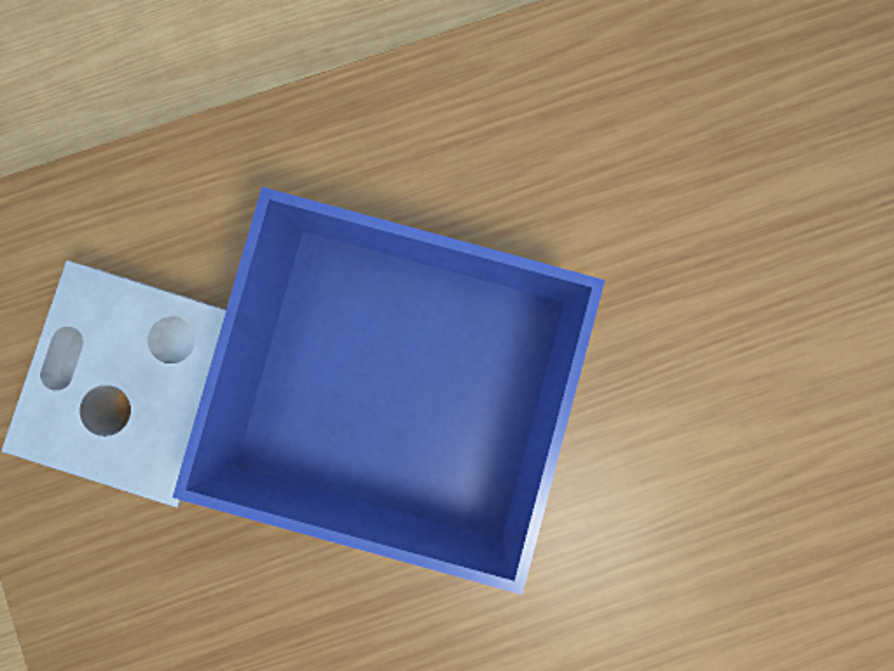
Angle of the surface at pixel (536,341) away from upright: 90°
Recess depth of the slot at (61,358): 2.6 cm
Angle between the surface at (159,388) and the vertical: 90°
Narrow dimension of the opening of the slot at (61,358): 2.4 cm
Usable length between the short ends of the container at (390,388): 22.2 cm
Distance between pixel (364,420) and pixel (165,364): 15.7 cm
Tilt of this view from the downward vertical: 3°
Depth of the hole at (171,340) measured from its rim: 2.1 cm
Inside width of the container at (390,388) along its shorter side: 19.8 cm
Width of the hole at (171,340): 3.5 cm
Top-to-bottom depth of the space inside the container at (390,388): 10.7 cm
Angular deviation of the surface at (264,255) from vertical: 0°
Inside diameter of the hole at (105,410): 3.8 cm
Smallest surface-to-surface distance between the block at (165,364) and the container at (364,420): 0.9 cm
